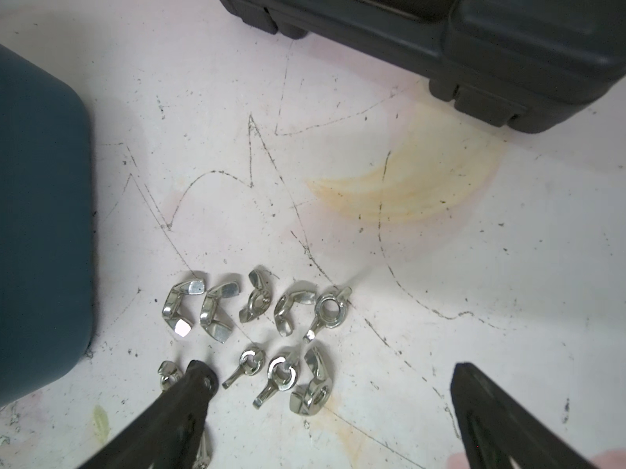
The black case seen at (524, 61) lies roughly 14 cm from the fingertips.
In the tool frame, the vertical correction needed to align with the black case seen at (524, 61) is 10 cm up.
